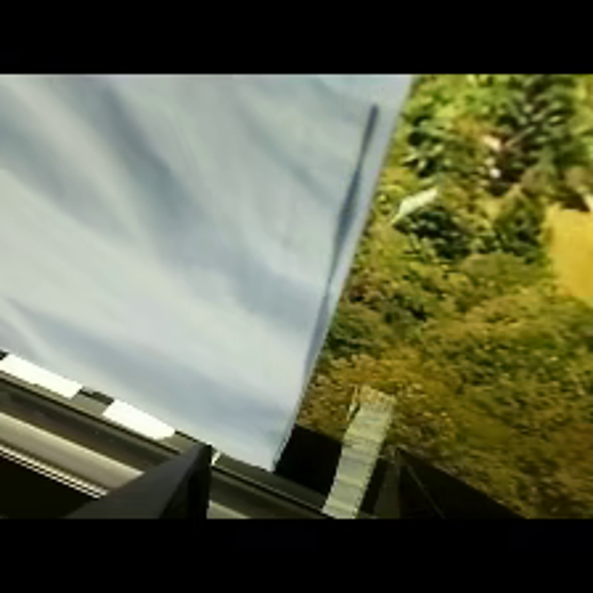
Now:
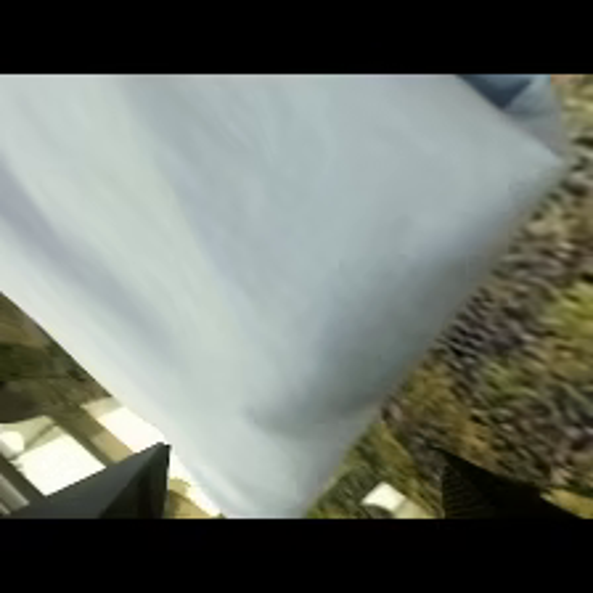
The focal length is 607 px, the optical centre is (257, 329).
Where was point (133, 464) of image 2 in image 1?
on the gripper
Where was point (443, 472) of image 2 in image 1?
on the gripper
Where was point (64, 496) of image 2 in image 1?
on the gripper
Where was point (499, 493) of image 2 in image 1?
on the gripper
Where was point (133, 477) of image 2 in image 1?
on the gripper
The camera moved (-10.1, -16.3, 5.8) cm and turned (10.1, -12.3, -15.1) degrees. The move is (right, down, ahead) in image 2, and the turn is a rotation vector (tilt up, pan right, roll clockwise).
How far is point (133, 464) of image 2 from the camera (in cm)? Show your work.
Same point in image 1: it moves with the camera, so can't triangulate
Depth ≈ 14.7 cm
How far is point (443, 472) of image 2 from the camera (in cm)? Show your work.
Same point in image 1: it moves with the camera, so can't triangulate
Depth ≈ 15.4 cm
